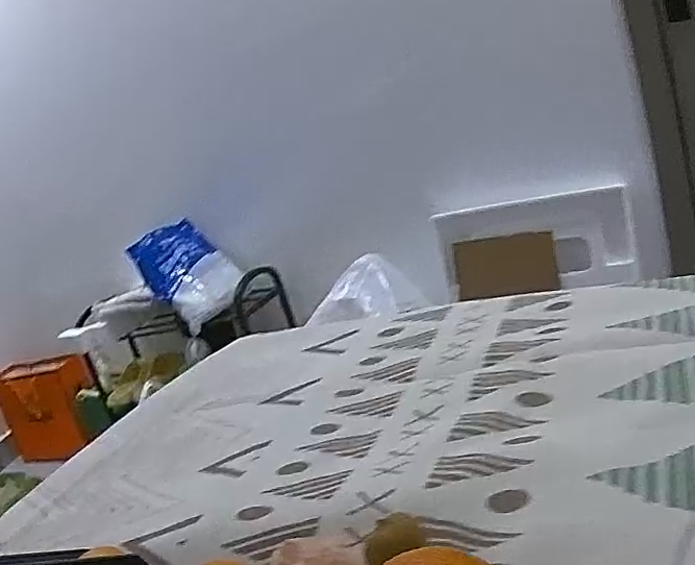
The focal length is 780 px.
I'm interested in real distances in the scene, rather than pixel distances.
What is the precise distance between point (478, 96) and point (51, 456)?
6.153 feet

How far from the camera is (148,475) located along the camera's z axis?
1.530 feet

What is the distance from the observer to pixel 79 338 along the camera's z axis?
2.25 m

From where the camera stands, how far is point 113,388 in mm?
2256

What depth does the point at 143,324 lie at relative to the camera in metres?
2.20

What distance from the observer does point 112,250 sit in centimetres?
233.4

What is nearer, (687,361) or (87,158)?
(687,361)

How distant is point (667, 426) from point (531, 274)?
1.46 m

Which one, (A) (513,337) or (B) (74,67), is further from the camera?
(B) (74,67)

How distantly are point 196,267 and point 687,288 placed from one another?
168.6 cm

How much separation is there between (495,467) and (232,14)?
179.1 centimetres

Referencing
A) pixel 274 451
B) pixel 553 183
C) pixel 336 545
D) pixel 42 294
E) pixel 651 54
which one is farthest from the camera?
pixel 42 294

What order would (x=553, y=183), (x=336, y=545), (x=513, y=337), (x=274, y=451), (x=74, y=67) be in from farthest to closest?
(x=74, y=67), (x=553, y=183), (x=513, y=337), (x=274, y=451), (x=336, y=545)

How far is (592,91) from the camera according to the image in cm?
163.6

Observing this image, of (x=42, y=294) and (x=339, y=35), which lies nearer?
(x=339, y=35)

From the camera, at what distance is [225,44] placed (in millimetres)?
1955

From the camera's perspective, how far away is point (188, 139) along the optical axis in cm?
209.4

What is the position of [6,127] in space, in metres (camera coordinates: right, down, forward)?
(-1.112, -0.533, 2.345)

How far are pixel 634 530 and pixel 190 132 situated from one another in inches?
77.00

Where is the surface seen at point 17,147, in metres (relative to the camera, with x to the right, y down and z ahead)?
(-1.072, -0.465, 2.352)

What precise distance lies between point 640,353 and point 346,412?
18.0cm

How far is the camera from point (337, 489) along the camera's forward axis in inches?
14.65

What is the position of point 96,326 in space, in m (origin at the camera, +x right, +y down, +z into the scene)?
(-0.736, 0.111, 2.199)
